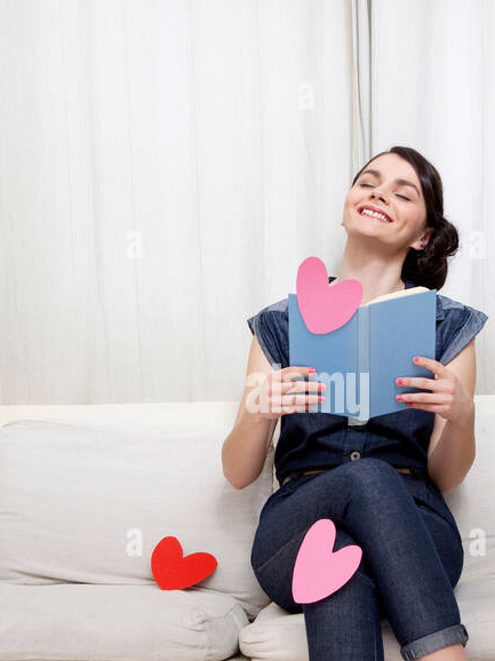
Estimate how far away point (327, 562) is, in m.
1.925
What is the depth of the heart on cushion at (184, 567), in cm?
229.5
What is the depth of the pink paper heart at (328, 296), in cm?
194.1
